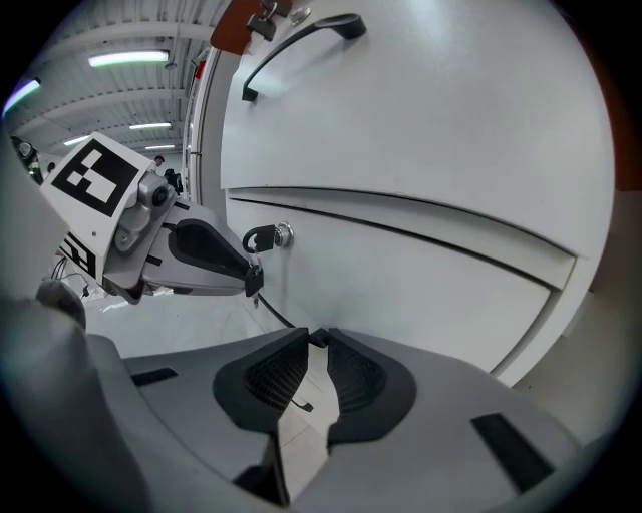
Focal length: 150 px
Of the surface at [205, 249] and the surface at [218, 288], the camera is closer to the surface at [218, 288].
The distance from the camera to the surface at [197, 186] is 679 millimeters.
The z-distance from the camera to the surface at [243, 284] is 146 millimeters.
